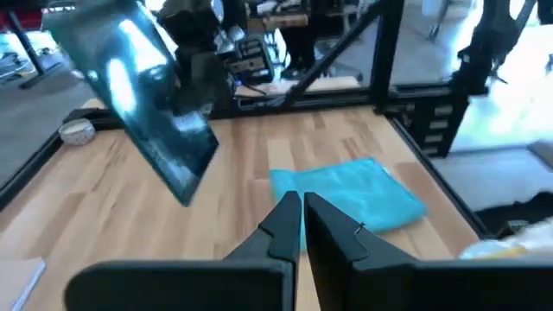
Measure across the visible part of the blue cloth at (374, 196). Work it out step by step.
Physical size ≈ 20.2 cm
Endpoints: (302, 171), (424, 213)
Size in pixels = √((424 - 302)² + (213 - 171)²) = 129 px
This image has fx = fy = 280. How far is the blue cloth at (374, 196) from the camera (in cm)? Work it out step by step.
Distance = focal length · physical size / size in pixels = 280 · 20.2 / 129 = 43.8 cm
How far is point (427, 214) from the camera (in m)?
0.417
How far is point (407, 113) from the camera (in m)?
0.687
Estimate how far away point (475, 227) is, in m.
0.389
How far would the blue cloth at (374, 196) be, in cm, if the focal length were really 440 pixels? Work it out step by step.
Distance = focal length · physical size / size in pixels = 440 · 20.2 / 129 = 68.9 cm
